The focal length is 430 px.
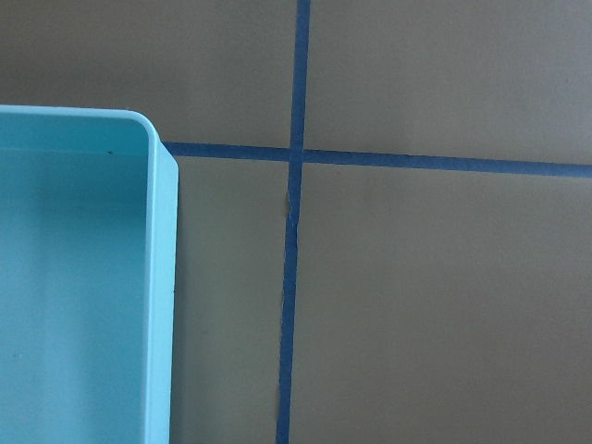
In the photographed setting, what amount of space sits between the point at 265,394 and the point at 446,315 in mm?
157

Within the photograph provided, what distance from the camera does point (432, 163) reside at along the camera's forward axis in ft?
1.11

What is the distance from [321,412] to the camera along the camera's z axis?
0.34 metres

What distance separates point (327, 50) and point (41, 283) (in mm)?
280

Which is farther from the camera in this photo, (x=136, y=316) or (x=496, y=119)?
(x=496, y=119)

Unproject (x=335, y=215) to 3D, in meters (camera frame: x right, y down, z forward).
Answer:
(0.030, -0.004, 0.336)

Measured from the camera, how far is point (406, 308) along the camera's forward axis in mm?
341

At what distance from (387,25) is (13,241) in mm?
328

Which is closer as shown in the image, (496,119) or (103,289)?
(103,289)

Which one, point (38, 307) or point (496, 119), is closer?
point (38, 307)

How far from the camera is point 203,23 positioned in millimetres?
326

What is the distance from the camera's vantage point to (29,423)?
0.32m

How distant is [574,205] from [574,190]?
1.3 centimetres

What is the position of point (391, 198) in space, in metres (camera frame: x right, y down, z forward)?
(0.075, -0.018, 0.338)

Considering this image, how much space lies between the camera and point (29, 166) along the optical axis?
316mm

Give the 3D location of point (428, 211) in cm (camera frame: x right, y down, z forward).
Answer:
(10.5, -0.7, 34.0)

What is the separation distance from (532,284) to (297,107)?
237mm

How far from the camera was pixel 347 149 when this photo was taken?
1.100ft

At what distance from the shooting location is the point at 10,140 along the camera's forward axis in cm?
29.4

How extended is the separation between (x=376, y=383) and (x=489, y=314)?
0.11m

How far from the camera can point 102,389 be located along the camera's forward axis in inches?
12.63
